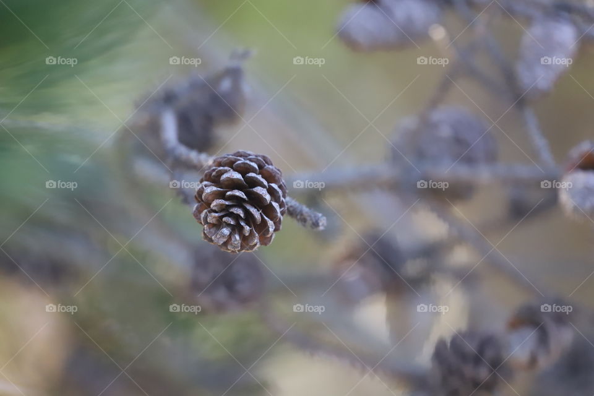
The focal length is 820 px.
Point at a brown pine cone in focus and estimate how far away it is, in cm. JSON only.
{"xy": [241, 202], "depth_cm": 29.3}
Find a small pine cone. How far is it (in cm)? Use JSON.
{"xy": [445, 144], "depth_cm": 39.7}
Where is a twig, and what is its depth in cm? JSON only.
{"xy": [440, 174], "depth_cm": 38.3}
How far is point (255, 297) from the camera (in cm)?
38.8
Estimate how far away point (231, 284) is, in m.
0.382
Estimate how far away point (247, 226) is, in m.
0.285
